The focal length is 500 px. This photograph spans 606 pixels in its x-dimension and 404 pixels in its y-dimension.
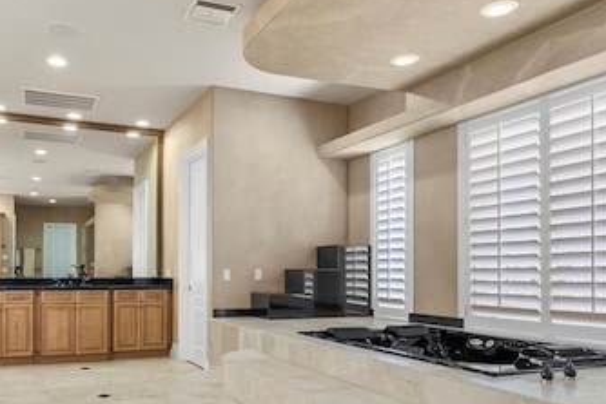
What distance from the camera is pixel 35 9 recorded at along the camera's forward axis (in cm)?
371

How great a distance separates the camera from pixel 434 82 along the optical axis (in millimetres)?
4247

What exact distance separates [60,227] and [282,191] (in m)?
9.55

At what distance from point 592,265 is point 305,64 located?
7.35ft

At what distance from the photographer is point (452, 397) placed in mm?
2336

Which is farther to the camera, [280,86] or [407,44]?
[280,86]

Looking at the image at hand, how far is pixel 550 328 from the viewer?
138 inches

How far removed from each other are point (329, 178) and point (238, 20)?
7.13 ft

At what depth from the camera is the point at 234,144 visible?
5.27 meters

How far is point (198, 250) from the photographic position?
570 cm

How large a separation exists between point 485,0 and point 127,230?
8594 mm

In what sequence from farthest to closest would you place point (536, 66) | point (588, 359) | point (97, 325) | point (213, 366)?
point (97, 325), point (213, 366), point (536, 66), point (588, 359)

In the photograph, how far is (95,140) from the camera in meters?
7.07

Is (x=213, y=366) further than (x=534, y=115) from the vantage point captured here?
Yes

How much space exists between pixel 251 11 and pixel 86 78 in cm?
212

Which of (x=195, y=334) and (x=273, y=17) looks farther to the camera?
(x=195, y=334)

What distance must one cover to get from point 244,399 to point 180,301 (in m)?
2.95

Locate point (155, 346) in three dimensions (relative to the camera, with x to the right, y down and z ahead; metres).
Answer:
(-1.97, 1.93, 6.22)

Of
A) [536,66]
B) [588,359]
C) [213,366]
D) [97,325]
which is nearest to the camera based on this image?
[588,359]

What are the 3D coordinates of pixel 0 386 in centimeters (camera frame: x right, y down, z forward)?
(-300, 182, 437)

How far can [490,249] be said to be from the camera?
4.04m

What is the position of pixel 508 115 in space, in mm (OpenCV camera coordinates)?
(1445, -588, 4012)

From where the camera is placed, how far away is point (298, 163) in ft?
18.3
